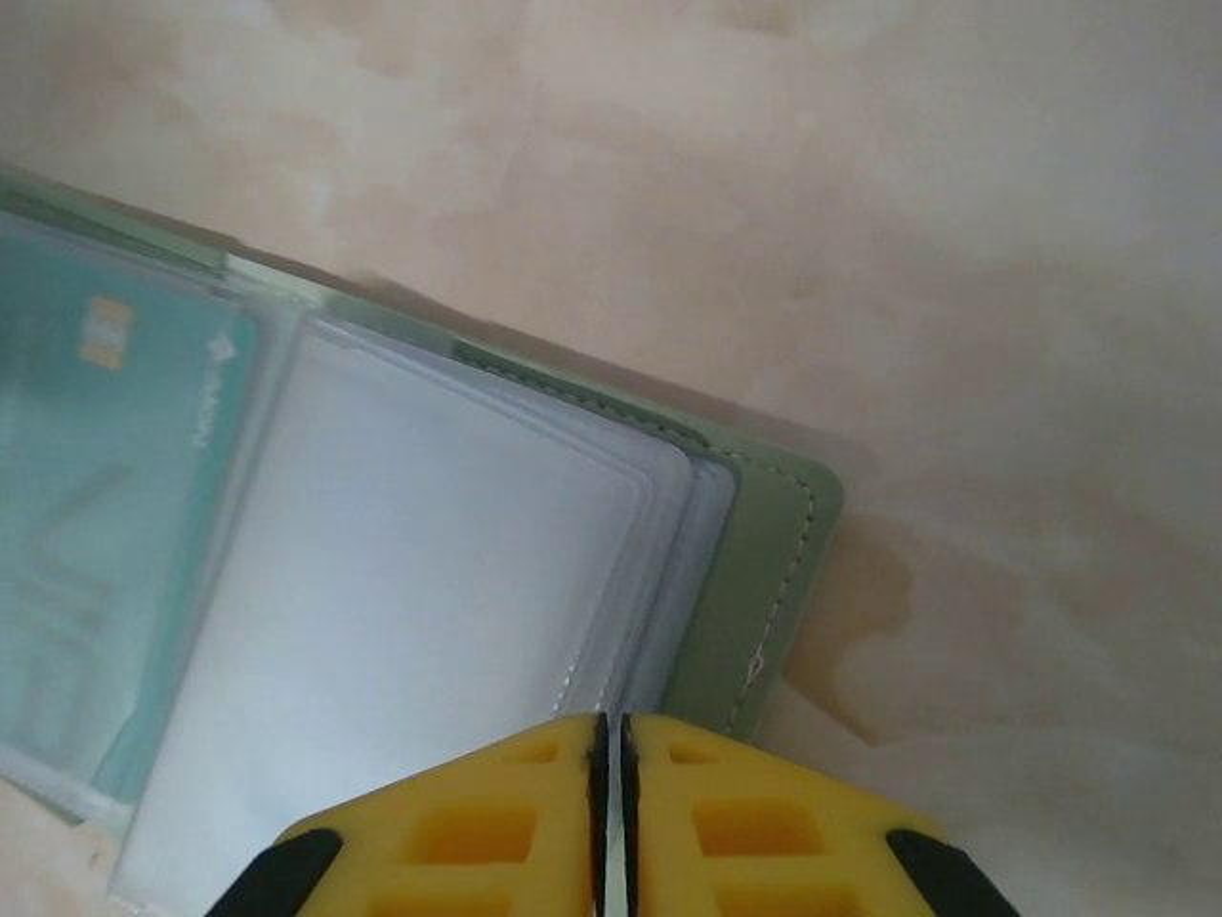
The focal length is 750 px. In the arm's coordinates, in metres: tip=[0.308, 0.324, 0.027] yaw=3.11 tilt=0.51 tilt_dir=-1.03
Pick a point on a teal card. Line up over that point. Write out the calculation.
Teal card: pixel (125, 354)
Going straight down, the gripper lands at: (638, 720)
Error right in the picture ≈ -0.086 m
Error up in the picture ≈ 0.052 m
Picture right, in the arm's axes = (cos(yaw), sin(yaw)) = (cos(3.11), sin(3.11)) = (-1.000, 0.032)
Picture up, in the arm's axes = (-sin(yaw), cos(yaw)) = (-0.032, -1.000)
Move = error right · picture right + error up · picture up = -0.086 · (-1.000, 0.032) + 0.052 · (-0.032, -1.000) = (0.084, -0.055) m
Target = tip + move = (0.308, 0.324) + (0.084, -0.055) = (0.392, 0.269) m
Distance to move = √(0.084² + (-0.055)²) = 0.100 m
Lined up before the move (within 0.02 m)? 0.100 ≥ 0.02, so no
